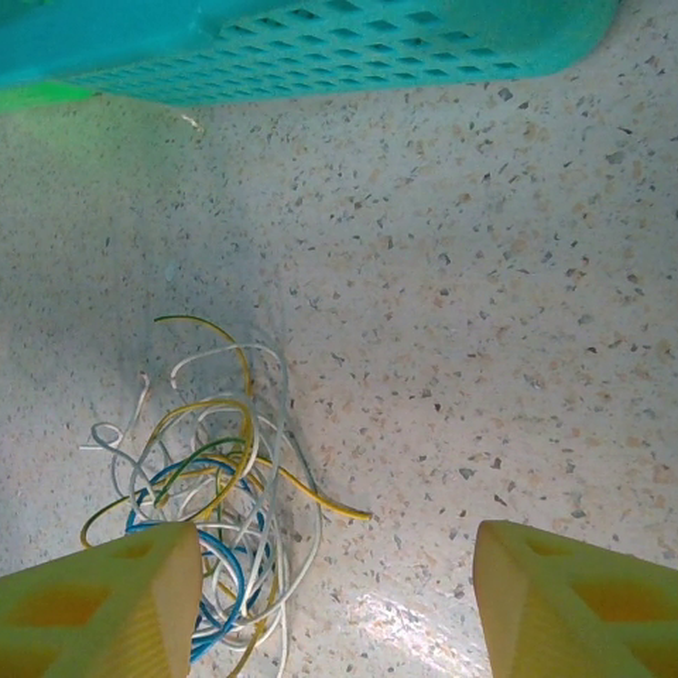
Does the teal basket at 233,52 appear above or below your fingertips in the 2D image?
In the 2D image, the teal basket at 233,52 is above the fingertips.
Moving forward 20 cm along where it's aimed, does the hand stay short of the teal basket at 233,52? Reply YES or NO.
NO
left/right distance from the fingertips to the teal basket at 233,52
2.8 cm left, roughly.
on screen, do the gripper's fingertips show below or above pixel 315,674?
The gripper's fingertips appear above pixel 315,674 in the camera image.
